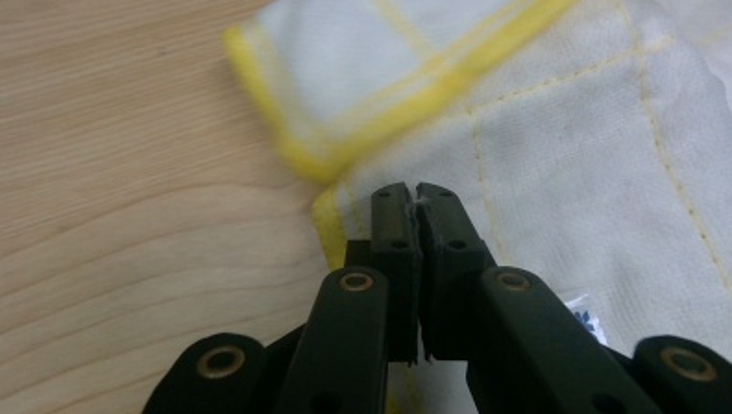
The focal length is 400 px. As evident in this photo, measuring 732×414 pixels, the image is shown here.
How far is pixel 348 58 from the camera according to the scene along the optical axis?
10.6cm

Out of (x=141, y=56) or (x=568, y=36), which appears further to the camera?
(x=141, y=56)

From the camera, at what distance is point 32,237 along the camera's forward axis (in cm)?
12.1

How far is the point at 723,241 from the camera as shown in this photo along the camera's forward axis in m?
0.094

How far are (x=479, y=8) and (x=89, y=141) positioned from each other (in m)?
0.130

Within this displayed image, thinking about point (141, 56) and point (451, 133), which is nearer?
point (451, 133)

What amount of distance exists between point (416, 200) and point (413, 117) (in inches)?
0.91

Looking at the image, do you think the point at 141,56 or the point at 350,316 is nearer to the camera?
the point at 350,316

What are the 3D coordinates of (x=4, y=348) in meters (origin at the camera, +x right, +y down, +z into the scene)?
(-0.096, 0.038, 0.108)

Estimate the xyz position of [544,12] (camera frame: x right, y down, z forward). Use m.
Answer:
(0.050, -0.054, 0.110)

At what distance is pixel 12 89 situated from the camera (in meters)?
0.144

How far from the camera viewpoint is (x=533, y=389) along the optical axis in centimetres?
5.2

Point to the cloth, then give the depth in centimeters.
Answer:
(573, 169), 10.3 centimeters

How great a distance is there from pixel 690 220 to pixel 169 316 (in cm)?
13.6

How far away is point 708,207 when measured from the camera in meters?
0.097

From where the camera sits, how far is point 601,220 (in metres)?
0.099

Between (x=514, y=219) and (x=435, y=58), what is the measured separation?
0.157 feet

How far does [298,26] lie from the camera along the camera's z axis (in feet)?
0.360
